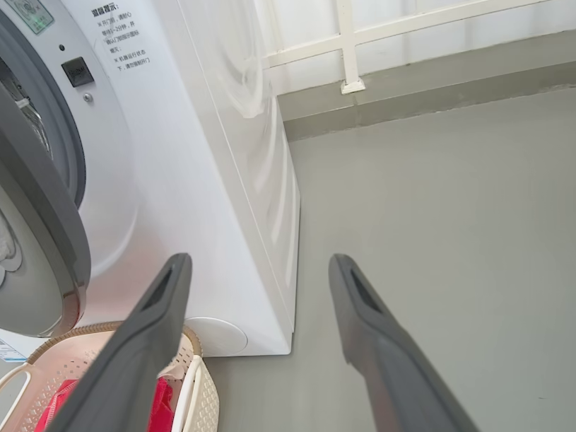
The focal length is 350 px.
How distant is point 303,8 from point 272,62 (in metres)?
0.175

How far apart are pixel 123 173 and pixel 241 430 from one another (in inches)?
14.74

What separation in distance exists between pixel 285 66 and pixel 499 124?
621 mm

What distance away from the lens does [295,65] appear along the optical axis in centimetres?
111.3

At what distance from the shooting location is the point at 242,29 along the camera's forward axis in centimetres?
48.6

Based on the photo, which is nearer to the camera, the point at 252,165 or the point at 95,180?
the point at 95,180

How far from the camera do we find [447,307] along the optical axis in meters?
0.554

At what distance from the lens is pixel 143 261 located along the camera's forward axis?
406 millimetres

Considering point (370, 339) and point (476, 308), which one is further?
point (476, 308)

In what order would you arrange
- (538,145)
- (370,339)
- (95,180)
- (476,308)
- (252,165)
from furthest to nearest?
(538,145) > (476,308) > (252,165) > (95,180) > (370,339)

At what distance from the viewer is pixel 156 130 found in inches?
11.83

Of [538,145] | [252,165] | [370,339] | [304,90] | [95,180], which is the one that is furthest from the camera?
[304,90]

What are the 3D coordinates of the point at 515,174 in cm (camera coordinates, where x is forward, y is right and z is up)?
(75.6, 46.3, 8.6)

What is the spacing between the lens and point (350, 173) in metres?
0.899

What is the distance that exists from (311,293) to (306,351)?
0.369ft

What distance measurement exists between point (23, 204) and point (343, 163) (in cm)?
80.1

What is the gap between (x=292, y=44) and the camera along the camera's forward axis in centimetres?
107.1

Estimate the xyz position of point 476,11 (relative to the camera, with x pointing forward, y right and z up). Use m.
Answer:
(1.012, 0.532, 0.578)

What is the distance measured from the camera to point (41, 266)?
271 millimetres

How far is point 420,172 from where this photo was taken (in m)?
0.837

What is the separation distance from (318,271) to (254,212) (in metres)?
0.278

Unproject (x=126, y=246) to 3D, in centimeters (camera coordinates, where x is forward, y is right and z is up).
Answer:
(39.4, -19.0, -3.6)

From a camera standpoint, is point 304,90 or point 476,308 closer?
point 476,308
